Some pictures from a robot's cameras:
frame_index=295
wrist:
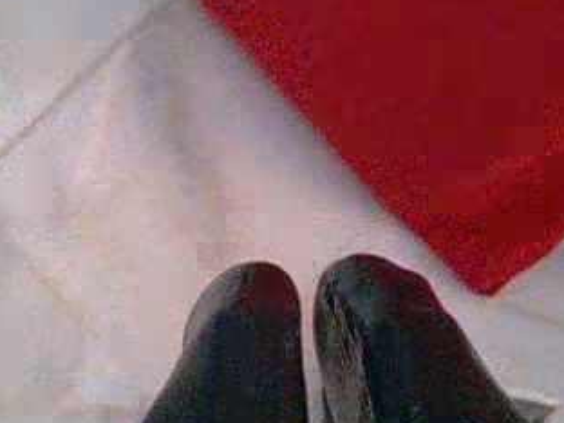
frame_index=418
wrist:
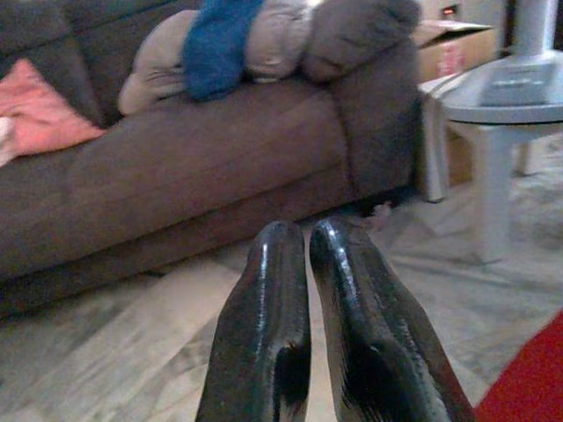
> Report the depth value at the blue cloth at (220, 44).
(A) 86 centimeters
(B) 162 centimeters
A
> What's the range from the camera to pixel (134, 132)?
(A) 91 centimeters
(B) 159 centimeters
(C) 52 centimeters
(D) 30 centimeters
A
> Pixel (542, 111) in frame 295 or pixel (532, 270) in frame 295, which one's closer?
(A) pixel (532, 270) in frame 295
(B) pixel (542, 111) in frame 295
B
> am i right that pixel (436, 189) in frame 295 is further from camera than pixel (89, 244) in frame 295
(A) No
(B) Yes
A
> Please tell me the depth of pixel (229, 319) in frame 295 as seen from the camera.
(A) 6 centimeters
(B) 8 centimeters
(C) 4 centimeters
B
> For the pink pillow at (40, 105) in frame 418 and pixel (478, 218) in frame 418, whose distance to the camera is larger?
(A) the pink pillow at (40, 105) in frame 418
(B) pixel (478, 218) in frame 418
A
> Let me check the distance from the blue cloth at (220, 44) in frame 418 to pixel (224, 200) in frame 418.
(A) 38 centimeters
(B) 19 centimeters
A
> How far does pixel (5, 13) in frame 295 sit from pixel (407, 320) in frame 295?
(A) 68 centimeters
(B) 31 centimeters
A
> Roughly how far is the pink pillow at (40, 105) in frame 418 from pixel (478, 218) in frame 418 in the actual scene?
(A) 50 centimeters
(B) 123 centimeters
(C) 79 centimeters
B
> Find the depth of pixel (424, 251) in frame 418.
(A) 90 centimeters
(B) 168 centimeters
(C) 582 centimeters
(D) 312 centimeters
A
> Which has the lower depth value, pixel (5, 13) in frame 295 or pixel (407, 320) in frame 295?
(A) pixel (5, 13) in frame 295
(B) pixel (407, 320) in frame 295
B
